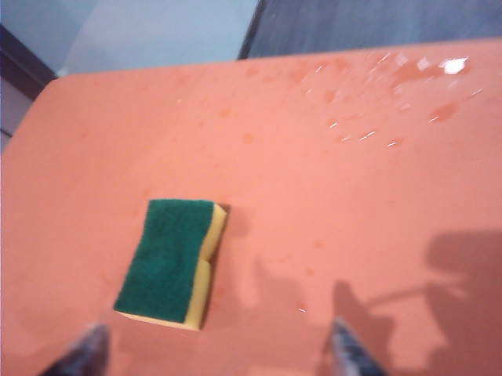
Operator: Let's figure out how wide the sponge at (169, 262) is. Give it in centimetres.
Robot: approximately 6.9 cm
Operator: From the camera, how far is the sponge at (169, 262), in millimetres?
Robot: approximately 300 mm
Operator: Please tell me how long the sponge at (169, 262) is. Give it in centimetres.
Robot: approximately 10.4 cm
